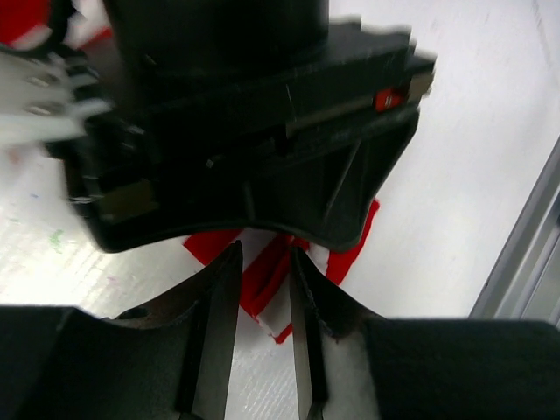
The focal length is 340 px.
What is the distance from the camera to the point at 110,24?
7.5 cm

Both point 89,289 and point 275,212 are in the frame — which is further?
point 89,289

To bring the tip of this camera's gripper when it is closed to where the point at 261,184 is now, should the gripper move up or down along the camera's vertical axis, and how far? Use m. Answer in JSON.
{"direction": "up", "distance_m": 0.026}

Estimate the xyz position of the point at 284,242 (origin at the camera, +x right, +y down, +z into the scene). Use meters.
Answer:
(0.003, 0.016, 0.175)

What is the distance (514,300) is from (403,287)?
82 mm

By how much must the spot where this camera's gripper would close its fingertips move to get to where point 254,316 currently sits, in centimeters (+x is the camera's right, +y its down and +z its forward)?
(-0.6, 3.4, 2.1)

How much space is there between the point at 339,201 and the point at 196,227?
0.214 feet

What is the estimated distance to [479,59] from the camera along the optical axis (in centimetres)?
21.5

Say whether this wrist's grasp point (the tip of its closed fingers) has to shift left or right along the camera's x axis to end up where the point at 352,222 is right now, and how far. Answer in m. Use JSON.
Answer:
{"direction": "right", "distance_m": 0.038}

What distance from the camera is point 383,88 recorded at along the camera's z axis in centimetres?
8.4

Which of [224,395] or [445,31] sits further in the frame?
[445,31]

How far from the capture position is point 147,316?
0.237 ft

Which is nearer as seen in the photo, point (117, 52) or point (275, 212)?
point (117, 52)

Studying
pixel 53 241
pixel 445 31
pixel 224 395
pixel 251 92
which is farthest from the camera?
pixel 445 31

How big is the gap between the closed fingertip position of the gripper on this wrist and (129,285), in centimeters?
6.6

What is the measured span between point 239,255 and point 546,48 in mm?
255

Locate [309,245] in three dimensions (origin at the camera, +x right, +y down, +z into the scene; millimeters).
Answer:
(16, 18, 181)

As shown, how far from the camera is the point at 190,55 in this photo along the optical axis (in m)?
0.069

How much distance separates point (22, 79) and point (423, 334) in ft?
0.280

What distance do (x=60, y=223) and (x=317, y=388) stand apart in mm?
139

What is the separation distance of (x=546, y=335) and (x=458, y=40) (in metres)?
0.230

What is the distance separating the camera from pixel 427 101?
20.4 cm

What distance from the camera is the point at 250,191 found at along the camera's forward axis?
0.324ft

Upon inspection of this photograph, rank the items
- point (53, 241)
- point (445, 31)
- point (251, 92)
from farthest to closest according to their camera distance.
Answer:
point (445, 31)
point (53, 241)
point (251, 92)

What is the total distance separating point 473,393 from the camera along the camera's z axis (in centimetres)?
3.0

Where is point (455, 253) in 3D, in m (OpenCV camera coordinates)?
(0.107, 0.025, 0.207)

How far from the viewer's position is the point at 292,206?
0.121m
